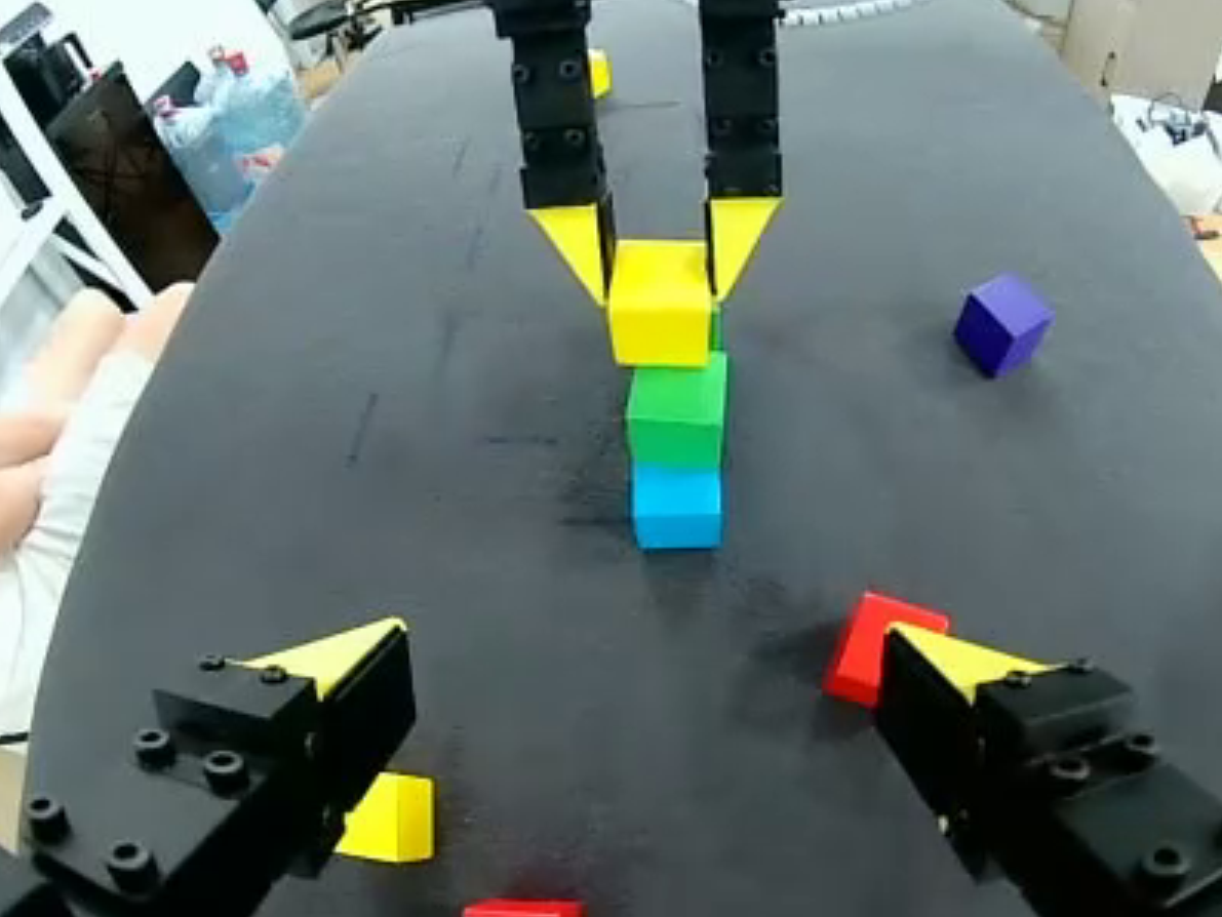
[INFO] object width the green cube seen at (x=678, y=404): 30mm
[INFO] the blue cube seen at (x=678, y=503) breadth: 30mm
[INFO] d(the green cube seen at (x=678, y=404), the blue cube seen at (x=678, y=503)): 36mm
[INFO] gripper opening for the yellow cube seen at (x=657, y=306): 31mm
